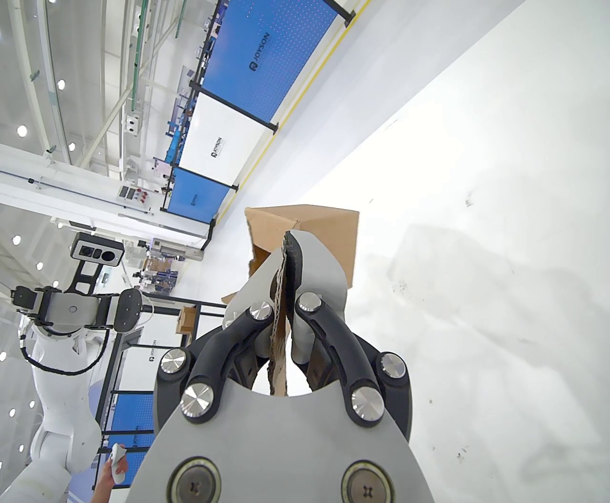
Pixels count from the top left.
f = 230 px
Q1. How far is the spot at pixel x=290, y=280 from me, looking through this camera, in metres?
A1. Relative to the camera, the spot at pixel x=290, y=280 sits at a depth of 0.111m.

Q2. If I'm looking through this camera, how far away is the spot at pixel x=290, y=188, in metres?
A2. The distance from the camera to the spot at pixel x=290, y=188 is 2.293m.

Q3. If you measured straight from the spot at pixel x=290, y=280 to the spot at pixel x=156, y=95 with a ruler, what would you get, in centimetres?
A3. Measured point to point, the spot at pixel x=290, y=280 and the spot at pixel x=156, y=95 are 545.9cm apart.

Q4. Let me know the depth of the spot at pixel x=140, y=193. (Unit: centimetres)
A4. The range from the camera to the spot at pixel x=140, y=193 is 373.5cm.

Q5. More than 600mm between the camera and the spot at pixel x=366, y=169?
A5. No

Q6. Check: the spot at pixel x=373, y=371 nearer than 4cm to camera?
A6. No

